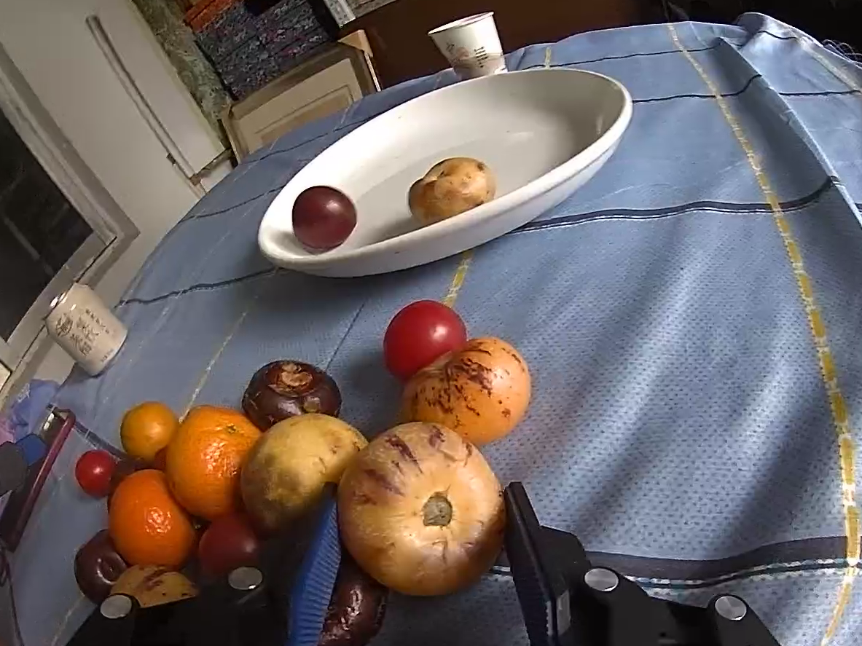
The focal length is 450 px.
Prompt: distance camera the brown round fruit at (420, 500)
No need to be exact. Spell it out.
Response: eleven centimetres

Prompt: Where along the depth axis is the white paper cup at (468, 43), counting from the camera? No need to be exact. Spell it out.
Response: thirty-seven centimetres

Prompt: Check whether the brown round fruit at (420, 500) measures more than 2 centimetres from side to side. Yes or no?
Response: yes

